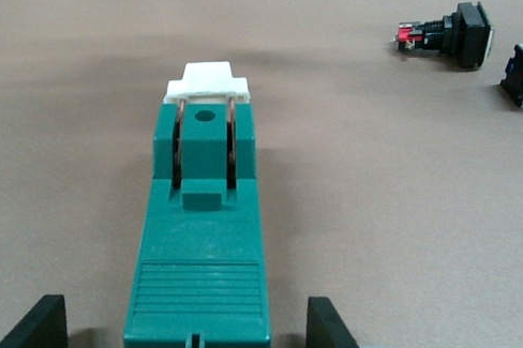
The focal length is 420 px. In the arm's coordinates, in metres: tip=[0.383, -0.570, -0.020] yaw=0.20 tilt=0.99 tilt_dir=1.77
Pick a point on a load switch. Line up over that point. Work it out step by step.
Load switch: pixel (199, 247)
Spot straight below the gripper: (187, 322)
Gap right in the image ≈ 0.007 m
Gap up in the image ≈ 0.004 m
Image right, in the arm's axes = (cos(yaw), sin(yaw)) = (cos(0.20), sin(0.20)) = (0.980, 0.199)
Image up, in the arm's axes = (-sin(yaw), cos(yaw)) = (-0.199, 0.980)
Move = gap right × image right + gap up × image up = 0.007 × (0.980, 0.199) + 0.004 × (-0.199, 0.980) = (0.006, 0.005) m
New position = tip + move = (0.383, -0.570) + (0.006, 0.005) = (0.389, -0.565) m
Distance to move = √(0.006² + 0.005²) = 0.008 m
Lined up to begin with (within 0.02 m)? 0.008 < 0.02, so yes
